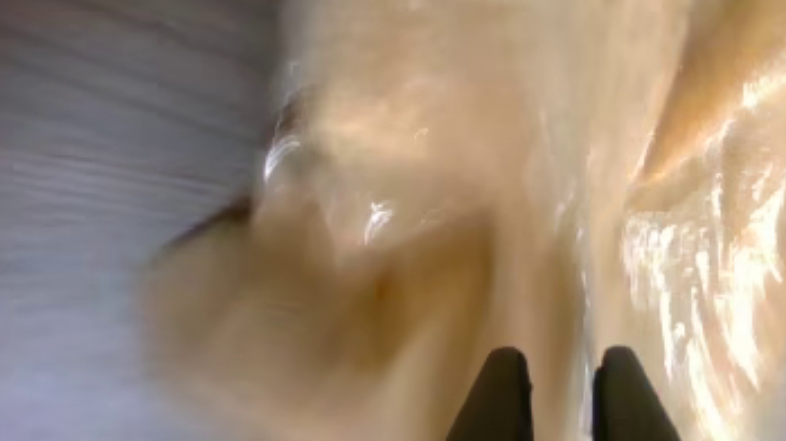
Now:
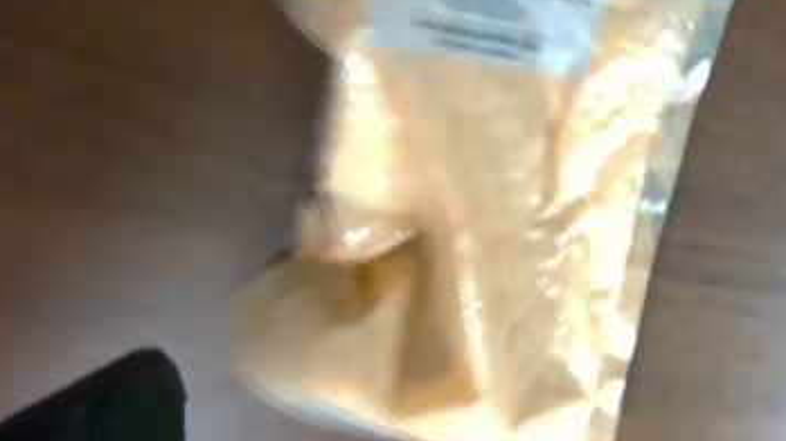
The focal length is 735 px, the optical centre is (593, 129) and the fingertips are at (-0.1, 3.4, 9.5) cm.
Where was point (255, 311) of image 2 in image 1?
[181, 314]
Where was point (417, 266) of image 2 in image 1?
[470, 284]
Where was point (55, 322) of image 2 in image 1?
out of view
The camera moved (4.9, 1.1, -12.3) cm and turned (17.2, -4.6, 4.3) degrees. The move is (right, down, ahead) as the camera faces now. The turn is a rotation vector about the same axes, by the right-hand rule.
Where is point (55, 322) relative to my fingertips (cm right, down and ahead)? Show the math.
In image 1: out of view, so can't triangulate
Estimated depth ~ 25.2 cm
Right of the camera ~ -18.7 cm
Down from the camera ~ 6.7 cm
From the fingertips = (right, down, depth) - fingertips = (-18.7, 6.7, 25.2) - (-0.1, 3.4, 9.5) = (-18.6, 3.3, 15.7) cm
Between the fingers? no
